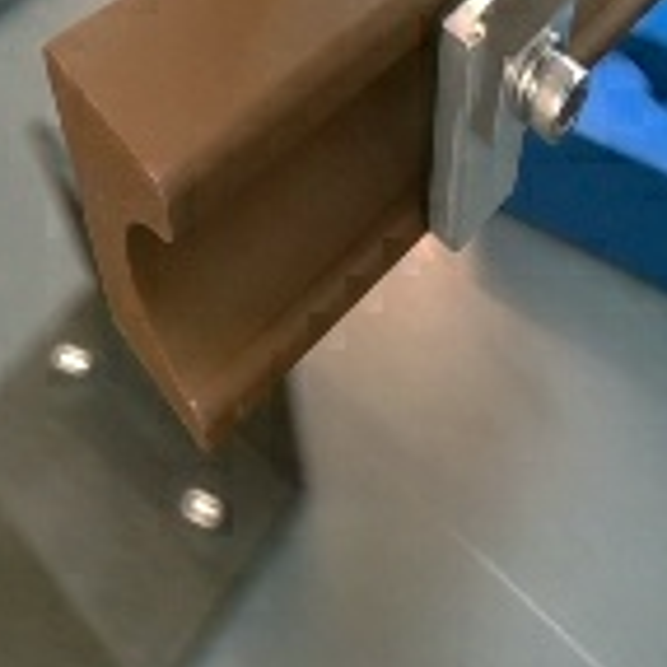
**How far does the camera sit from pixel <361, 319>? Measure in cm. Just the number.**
31.0

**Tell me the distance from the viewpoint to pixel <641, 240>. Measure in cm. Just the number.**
29.8

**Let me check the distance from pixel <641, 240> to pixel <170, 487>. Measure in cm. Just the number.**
20.4

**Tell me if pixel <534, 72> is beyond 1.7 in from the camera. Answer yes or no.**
yes

